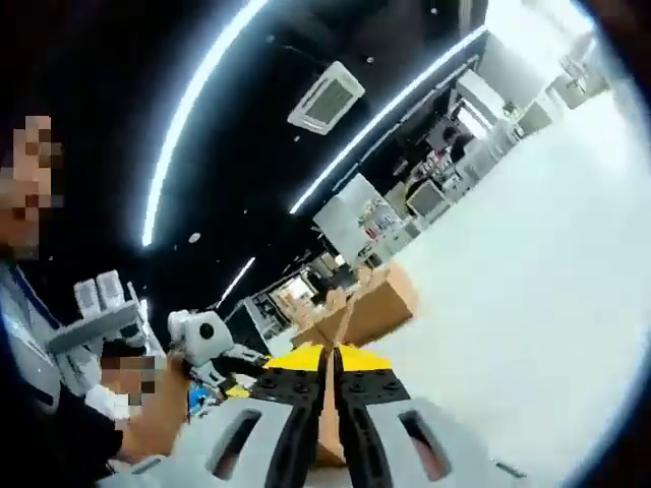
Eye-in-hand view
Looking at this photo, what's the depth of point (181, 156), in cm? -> I'd say 172.0 cm.
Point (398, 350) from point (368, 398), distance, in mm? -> Straight line: 251 mm.
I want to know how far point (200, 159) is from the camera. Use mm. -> About 1953 mm from the camera.
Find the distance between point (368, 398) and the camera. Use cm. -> Looks like 6.1 cm.
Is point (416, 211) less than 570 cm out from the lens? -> yes
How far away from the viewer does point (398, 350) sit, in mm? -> Around 275 mm.
